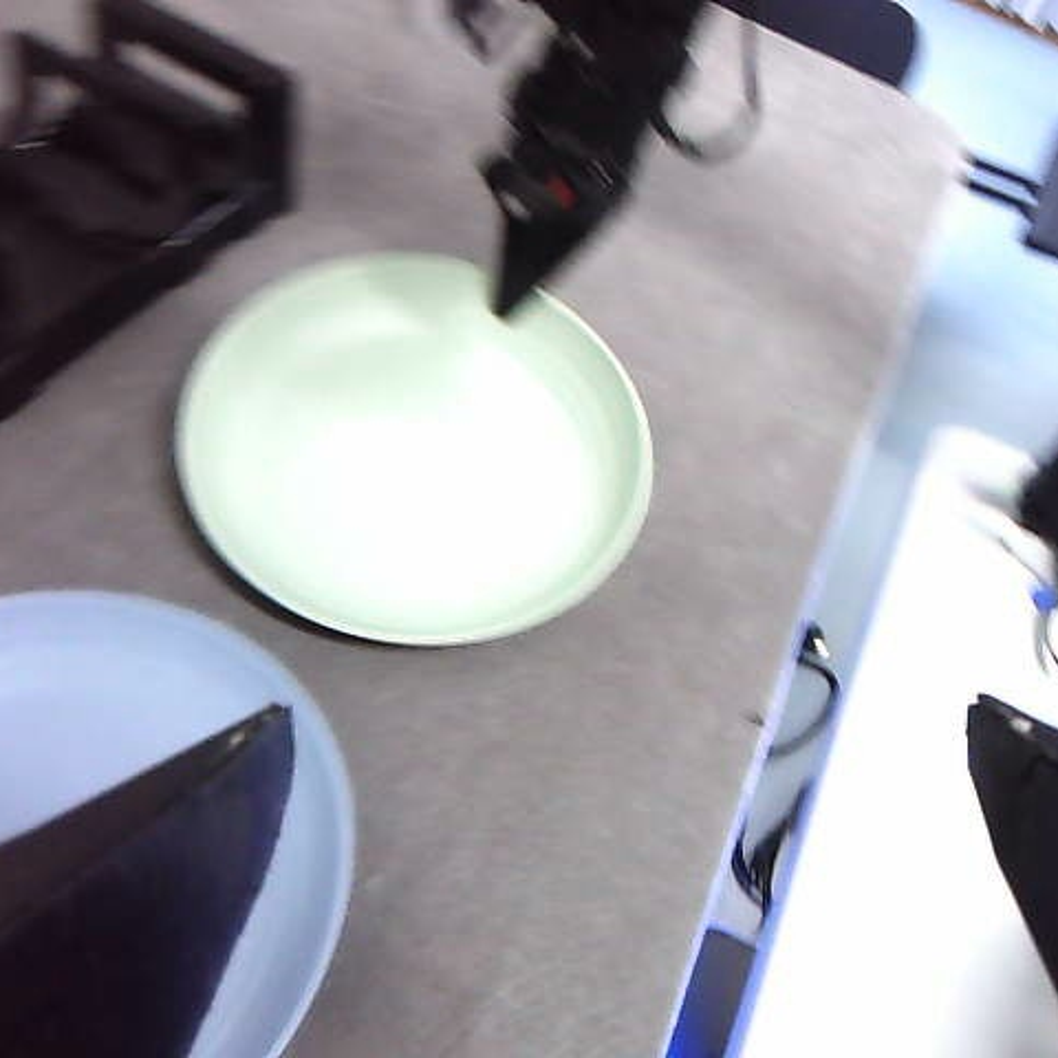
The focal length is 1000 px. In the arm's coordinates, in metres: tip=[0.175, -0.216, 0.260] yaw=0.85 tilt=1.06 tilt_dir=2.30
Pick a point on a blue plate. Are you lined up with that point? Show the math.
Blue plate: at (65, 752)
Where the gripper would land if it went straight down: below the image
Offset right in the image ≈ -0.154 m
Offset up in the image ≈ 0.101 m
Image right, in the arm's axes = (cos(yaw), sin(yaw)) = (cos(0.85), sin(0.85)) = (0.660, 0.751)
Image up, in the arm's axes = (-sin(yaw), cos(yaw)) = (-0.751, 0.660)
Move = offset right * image right + offset up * image up = -0.154 * (0.660, 0.751) + 0.101 * (-0.751, 0.660) = (-0.177, -0.049) m
Goal = tip + move = (0.175, -0.216) + (-0.177, -0.049) = (-0.002, -0.265) m
Distance to move = sqrt((-0.177)^2 + (-0.049)^2) = 0.184 m
Lined up (within 0.02 m)? 0.184 >= 0.02, so no
